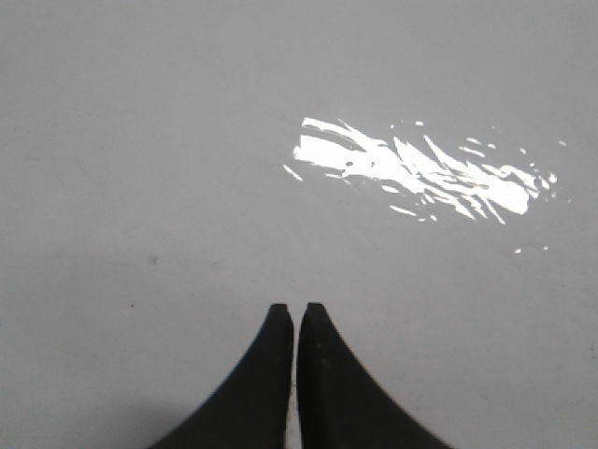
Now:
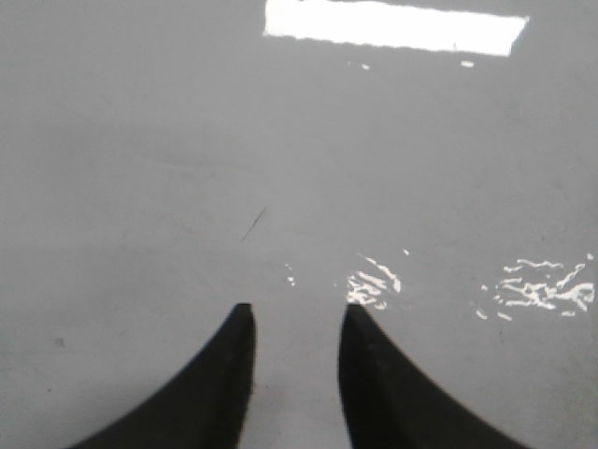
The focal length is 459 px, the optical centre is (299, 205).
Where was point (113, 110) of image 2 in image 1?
[239, 72]
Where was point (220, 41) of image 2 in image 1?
[339, 35]
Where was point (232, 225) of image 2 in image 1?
[327, 188]
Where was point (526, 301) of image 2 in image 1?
out of view
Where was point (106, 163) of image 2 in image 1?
[223, 113]
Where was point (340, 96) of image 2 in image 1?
[438, 95]
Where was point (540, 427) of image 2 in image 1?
out of view
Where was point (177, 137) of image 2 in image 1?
[290, 103]
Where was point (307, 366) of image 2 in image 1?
[387, 341]
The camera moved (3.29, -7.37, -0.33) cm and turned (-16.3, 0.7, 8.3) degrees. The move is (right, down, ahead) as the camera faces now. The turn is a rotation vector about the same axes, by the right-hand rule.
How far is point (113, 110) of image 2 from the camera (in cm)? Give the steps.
In image 1: (239, 72)
Lens distortion: small
Corrected for the turn = (239, 72) rotated by (16.3, -0.7, -8.3) degrees = (193, -74)
Shift in y = -74 - 110 = -184 px
Pixels from centre = -74 - 205 = -279 px
Depth = (focal length * move down - pixels from centre * move ahead) / shift = (459 * (-7.37) - (-279) * (-0.33)) / (-184) = (-3382.83 - 92.07) / (-184) = -3474.9 / (-184) = 18.9 cm
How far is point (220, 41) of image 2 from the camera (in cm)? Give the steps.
In image 1: (339, 35)
Lens distortion: small
Corrected for the turn = (339, 35) rotated by (16.3, -0.7, -8.3) degrees = (300, -140)
Shift in y = -140 - 41 = -181 px
Pixels from centre = -140 - 205 = -345 px
Depth = (focal length * move down - pixels from centre * move ahead) / shift = (459 * (-7.37) - (-345) * (-0.33)) / (-181) = (-3382.83 - 113.85) / (-181) = -3496.68 / (-181) = 19.3 cm
